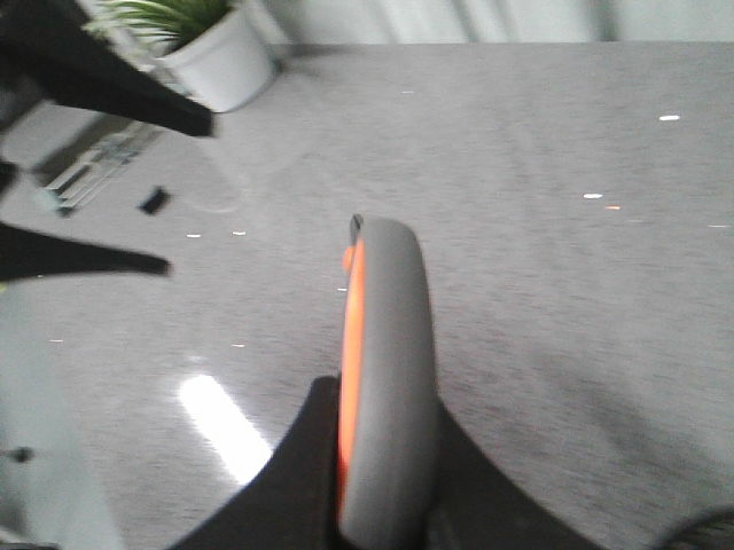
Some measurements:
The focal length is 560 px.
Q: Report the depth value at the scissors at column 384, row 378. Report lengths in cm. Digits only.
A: 6.9
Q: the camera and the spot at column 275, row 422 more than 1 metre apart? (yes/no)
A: No.
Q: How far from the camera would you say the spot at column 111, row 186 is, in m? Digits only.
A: 1.030
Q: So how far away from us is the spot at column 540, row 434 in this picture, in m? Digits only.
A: 0.337
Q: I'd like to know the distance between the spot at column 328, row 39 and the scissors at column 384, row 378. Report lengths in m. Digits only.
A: 0.976
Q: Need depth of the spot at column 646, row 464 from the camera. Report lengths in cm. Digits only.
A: 30.0
